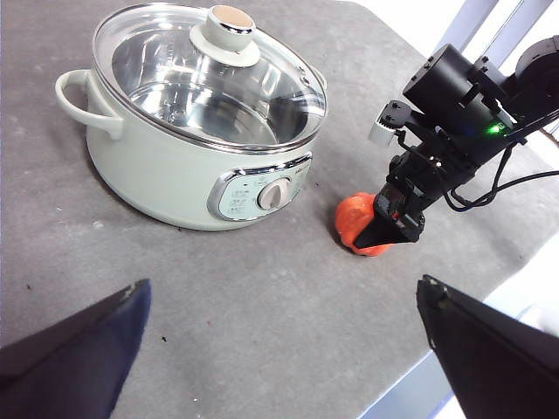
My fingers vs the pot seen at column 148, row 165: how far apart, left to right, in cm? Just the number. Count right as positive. -12.6
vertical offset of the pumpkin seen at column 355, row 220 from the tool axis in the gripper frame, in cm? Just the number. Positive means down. 10.8
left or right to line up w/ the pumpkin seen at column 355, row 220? right
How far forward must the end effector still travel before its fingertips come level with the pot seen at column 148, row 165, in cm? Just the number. 24.0
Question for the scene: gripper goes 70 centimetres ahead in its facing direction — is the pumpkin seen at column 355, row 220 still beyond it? Nope.
